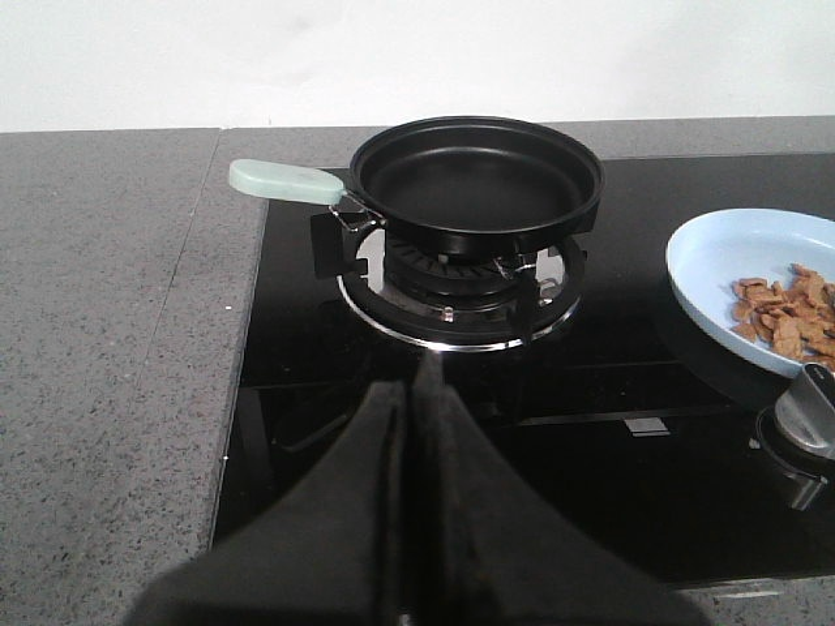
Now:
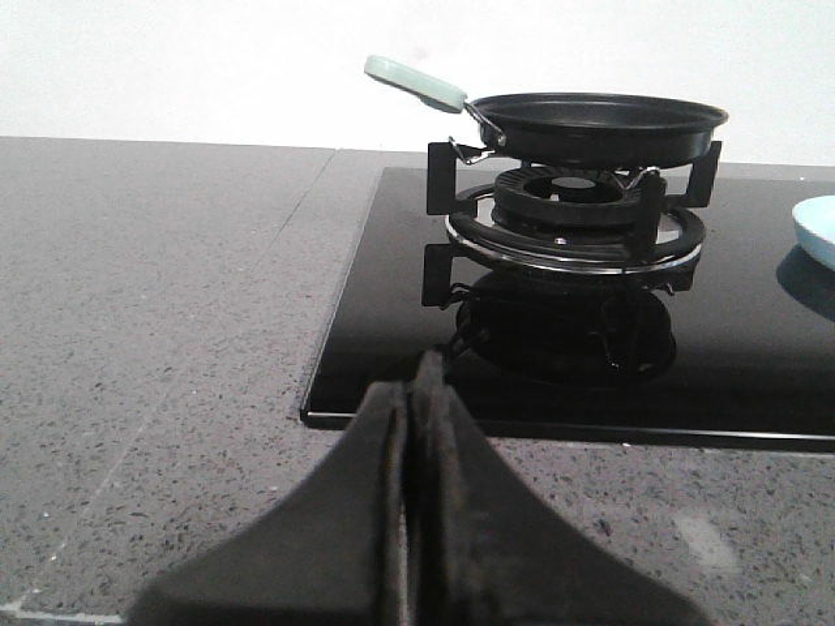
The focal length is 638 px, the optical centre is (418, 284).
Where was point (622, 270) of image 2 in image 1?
[506, 344]
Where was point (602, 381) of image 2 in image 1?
hidden
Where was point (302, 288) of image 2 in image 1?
[193, 403]
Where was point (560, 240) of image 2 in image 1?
[448, 312]
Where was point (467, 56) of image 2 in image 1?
[353, 26]
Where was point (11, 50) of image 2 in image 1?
out of view
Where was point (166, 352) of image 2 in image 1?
[60, 532]
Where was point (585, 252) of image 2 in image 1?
[470, 332]
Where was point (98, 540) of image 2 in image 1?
out of view
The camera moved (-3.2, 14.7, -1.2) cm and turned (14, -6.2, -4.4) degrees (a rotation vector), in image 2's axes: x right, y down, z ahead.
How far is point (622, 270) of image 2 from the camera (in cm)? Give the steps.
Match in image 1: (506, 344)
Lens distortion: small
Without the rotation = (506, 344) rotated by (-14, 6.2, 4.4) degrees = (574, 522)
Parallax in y = 522 − 270 = 252 px
Pixels from centre = 522 − 284 = 238 px
Depth = (focal length × move down − pixels from centre × move ahead) ÷ parallax = (638 × 14.7 − 238 × (-1.2)) ÷ 252 = (9378.6 − (-285.6)) ÷ 252 = 9664.2 ÷ 252 = 38.4 cm
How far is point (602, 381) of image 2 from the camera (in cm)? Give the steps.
Match in image 1: hidden, so can't triangulate
Estimated depth ≈ 28.1 cm
